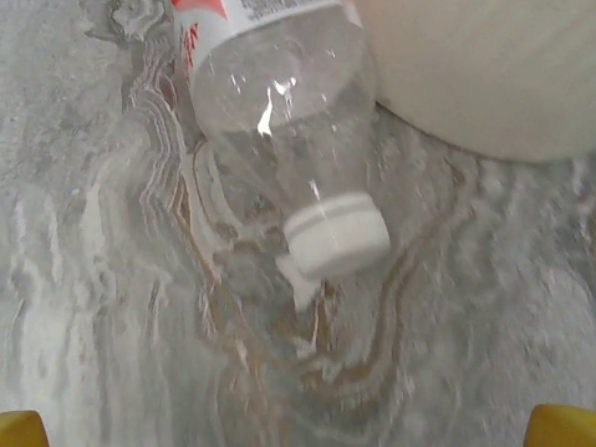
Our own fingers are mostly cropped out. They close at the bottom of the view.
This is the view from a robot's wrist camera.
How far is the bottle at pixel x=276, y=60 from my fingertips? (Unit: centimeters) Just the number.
11.2
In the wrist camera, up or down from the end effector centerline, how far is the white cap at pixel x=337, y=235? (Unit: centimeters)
up by 1.4
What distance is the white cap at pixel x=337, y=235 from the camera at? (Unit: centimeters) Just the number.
14.4
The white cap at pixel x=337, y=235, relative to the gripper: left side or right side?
right
